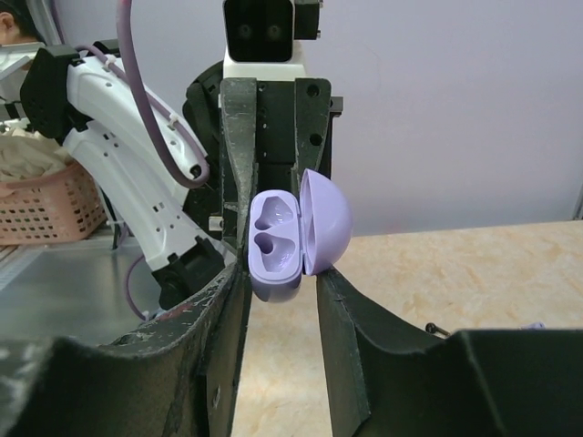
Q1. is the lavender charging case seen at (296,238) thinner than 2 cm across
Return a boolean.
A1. false

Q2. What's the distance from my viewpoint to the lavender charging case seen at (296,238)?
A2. Roughly 13.9 cm.

